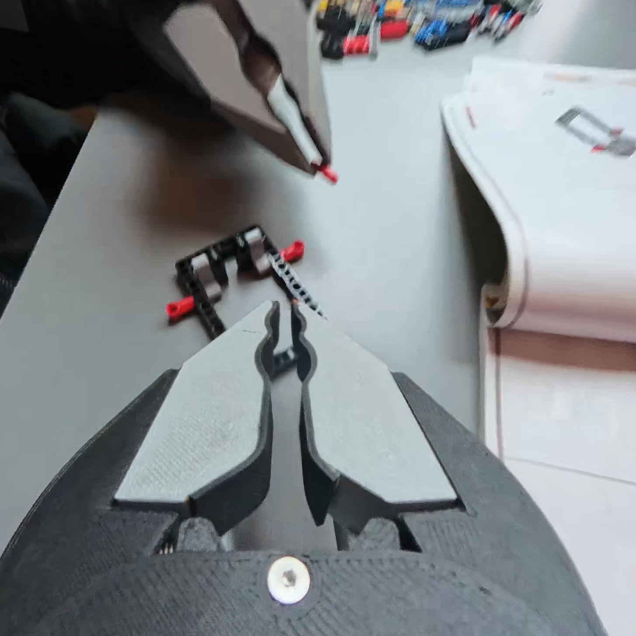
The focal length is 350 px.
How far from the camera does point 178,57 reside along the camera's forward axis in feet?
0.59

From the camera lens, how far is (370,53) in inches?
12.39

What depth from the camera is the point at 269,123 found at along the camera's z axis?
18.2 centimetres

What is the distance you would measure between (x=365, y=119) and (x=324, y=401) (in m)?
0.26

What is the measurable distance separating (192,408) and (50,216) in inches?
8.84

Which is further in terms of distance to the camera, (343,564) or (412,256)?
(412,256)

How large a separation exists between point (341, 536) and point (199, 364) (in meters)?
0.10

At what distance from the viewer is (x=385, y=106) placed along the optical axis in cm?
28.7

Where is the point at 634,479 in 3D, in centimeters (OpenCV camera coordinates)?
(13.2, 6.9, 15.6)

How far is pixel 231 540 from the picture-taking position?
5.50 inches

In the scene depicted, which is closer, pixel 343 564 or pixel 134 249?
pixel 343 564

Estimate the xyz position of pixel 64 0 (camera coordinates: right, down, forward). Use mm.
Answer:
(-177, -220, 245)

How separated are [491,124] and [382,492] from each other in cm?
28.8

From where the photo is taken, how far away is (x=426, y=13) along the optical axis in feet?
1.11

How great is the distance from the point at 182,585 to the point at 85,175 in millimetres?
282

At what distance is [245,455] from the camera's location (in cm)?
6.9

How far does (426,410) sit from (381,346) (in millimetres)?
103

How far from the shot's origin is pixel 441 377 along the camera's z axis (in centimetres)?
18.1

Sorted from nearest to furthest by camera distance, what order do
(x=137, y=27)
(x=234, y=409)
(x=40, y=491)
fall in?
(x=234, y=409) < (x=40, y=491) < (x=137, y=27)

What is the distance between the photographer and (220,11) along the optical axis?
0.634 ft

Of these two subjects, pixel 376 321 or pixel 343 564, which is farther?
pixel 376 321

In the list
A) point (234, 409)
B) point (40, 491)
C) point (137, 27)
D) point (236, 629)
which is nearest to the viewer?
point (236, 629)

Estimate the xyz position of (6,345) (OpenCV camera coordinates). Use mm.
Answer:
(-171, 16, 178)
